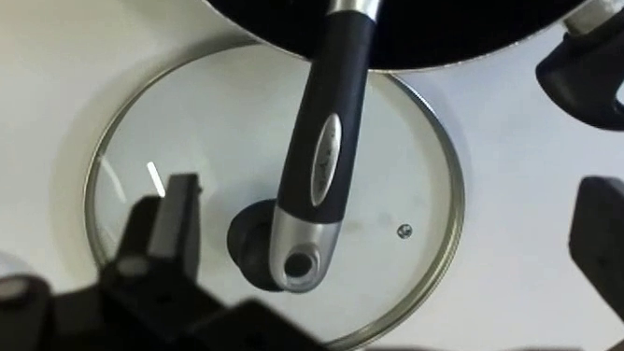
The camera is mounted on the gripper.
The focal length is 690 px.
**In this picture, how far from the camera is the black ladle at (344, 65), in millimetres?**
Approximately 285 millimetres.

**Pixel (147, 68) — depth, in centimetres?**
Approximately 40.0 centimetres.

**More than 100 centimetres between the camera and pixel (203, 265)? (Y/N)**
N.

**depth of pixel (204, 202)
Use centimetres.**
Approximately 44.3 centimetres.

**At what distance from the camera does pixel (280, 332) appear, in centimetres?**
Approximately 9.6 centimetres.

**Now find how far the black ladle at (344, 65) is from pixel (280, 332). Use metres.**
Approximately 0.202 metres.

